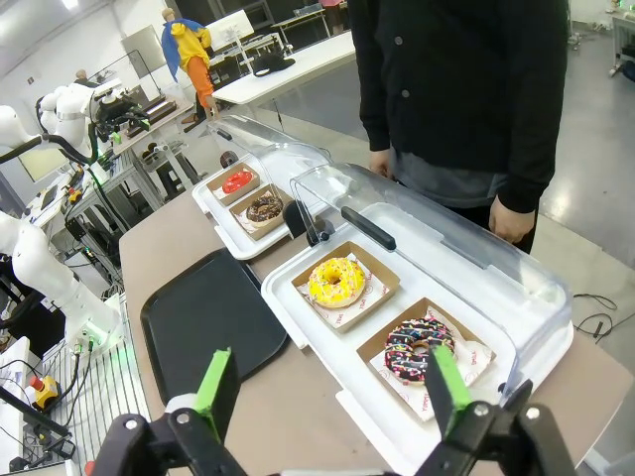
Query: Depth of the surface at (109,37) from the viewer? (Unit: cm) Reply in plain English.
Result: In camera coordinates, the surface at (109,37) has a depth of 408.2 cm.
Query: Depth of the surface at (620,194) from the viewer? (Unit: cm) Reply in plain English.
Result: In camera coordinates, the surface at (620,194) has a depth of 144.1 cm.
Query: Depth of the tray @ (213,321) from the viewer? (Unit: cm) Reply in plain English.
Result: In camera coordinates, the tray @ (213,321) has a depth of 64.6 cm.
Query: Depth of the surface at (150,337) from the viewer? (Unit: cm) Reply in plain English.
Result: In camera coordinates, the surface at (150,337) has a depth of 67.3 cm.
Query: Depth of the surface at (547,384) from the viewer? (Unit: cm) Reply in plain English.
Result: In camera coordinates, the surface at (547,384) has a depth of 36.3 cm.
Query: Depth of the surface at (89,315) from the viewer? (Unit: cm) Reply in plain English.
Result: In camera coordinates, the surface at (89,315) has a depth of 87.3 cm.
